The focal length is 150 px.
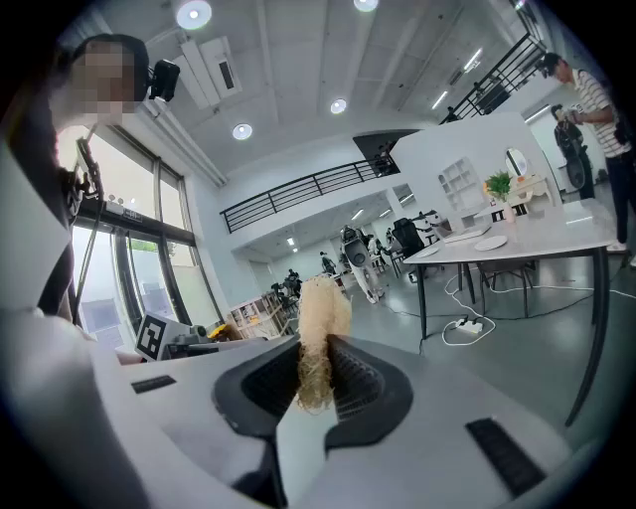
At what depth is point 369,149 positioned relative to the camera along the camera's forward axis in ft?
15.440

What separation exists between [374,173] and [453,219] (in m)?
2.844

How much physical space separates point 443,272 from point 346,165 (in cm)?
423.0

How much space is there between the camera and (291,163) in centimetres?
436.7

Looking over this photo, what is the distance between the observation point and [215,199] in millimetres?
3843

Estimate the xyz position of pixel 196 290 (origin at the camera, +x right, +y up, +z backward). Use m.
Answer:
(-2.312, -0.638, -2.375)

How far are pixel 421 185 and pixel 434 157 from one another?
989 mm

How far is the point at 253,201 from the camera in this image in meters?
4.164

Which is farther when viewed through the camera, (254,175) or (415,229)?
(254,175)

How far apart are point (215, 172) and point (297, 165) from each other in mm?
2542

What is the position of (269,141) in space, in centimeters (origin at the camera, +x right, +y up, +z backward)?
(-154.9, 375.7, -405.0)

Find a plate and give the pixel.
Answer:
[490, 244]

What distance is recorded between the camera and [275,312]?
206.0cm

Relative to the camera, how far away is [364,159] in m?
4.622

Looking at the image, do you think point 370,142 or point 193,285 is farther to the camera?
point 370,142

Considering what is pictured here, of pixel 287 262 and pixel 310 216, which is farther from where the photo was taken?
pixel 287 262

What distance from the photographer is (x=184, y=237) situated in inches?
94.87

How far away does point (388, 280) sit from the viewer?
125.77 inches
